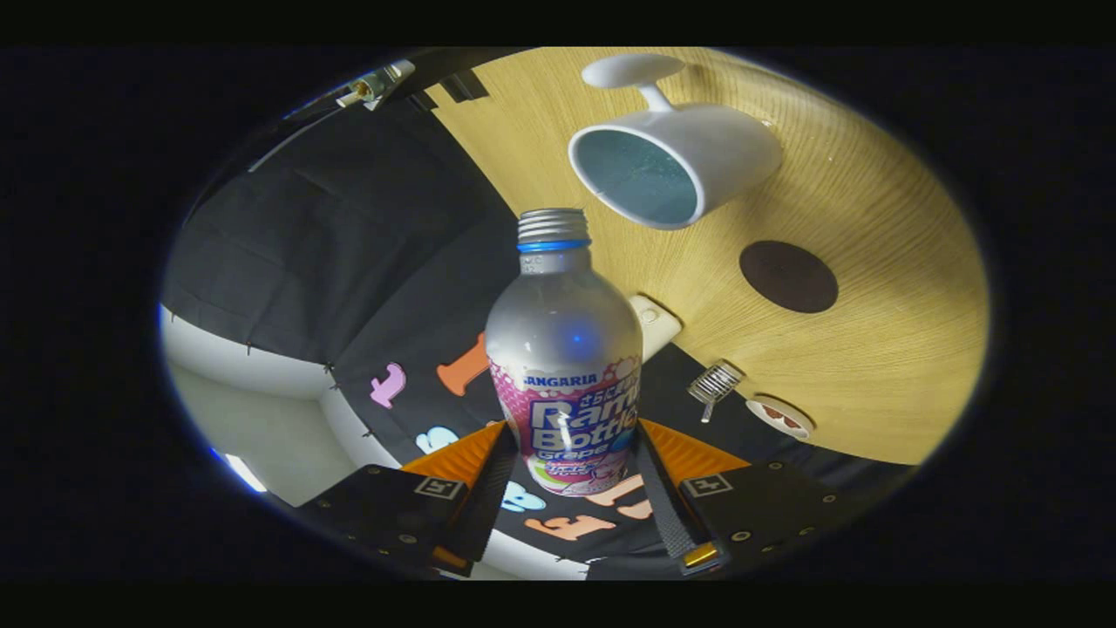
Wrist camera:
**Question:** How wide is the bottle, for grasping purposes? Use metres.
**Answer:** About 0.056 metres

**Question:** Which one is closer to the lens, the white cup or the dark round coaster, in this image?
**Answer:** The white cup

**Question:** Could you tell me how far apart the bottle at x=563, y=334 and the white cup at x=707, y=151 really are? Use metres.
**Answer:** About 0.088 metres

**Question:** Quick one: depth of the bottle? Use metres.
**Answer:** About 0.089 metres

